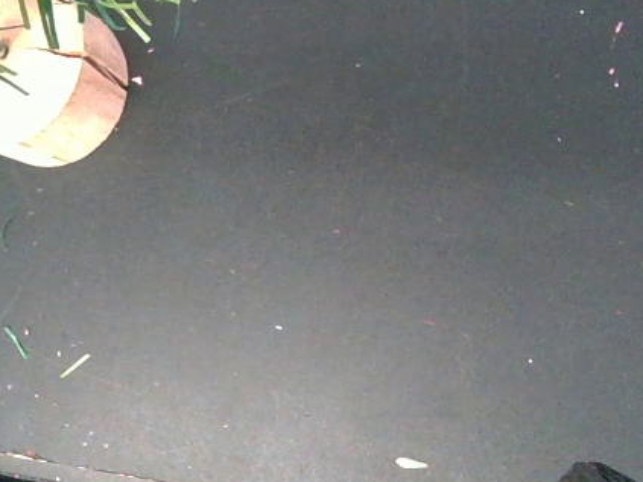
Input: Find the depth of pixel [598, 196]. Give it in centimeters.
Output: 30.0 centimetres.
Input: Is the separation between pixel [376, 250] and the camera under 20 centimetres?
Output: No.
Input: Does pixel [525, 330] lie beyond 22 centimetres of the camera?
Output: Yes.
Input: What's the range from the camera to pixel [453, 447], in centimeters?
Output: That's 29.8 centimetres.
